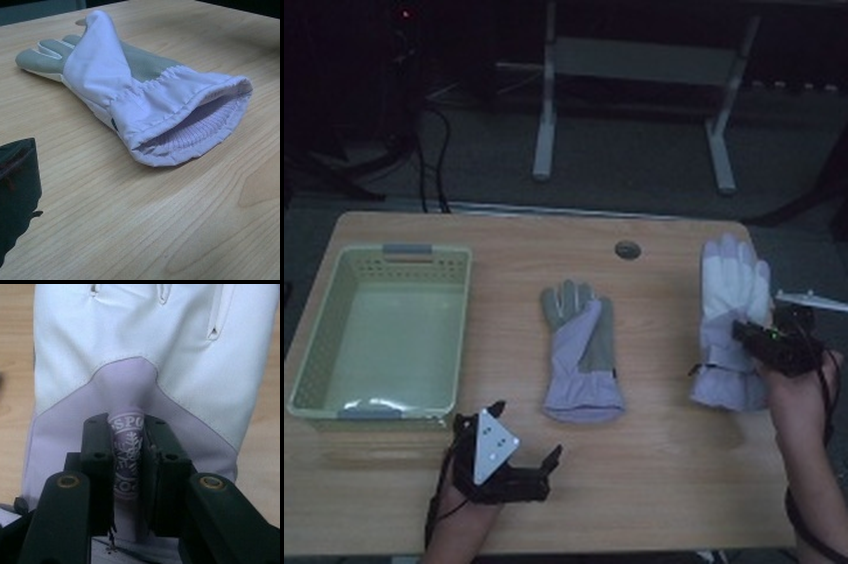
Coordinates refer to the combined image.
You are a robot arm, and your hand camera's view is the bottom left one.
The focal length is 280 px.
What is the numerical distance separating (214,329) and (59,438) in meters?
0.09

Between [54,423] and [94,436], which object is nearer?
[94,436]

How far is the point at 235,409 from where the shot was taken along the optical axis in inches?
5.14

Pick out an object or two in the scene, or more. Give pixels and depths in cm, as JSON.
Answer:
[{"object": "white glove", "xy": [158, 343], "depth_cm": 11.2}]

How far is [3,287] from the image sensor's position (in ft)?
1.26

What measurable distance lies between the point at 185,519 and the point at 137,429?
0.03m

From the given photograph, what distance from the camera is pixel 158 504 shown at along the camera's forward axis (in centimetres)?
8.0

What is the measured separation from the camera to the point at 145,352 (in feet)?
0.36

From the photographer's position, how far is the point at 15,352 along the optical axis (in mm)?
310

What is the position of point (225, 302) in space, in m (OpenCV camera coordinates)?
(0.035, -0.051, 0.125)

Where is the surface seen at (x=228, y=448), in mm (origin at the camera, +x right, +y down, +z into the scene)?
(40, 12, 136)

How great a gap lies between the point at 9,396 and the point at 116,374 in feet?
0.70

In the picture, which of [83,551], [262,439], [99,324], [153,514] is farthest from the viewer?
[262,439]

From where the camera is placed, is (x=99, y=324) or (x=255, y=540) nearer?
(x=255, y=540)

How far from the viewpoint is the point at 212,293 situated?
0.409ft

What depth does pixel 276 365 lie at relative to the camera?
0.915ft

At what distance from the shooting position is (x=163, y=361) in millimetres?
113

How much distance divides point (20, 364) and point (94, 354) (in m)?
0.23
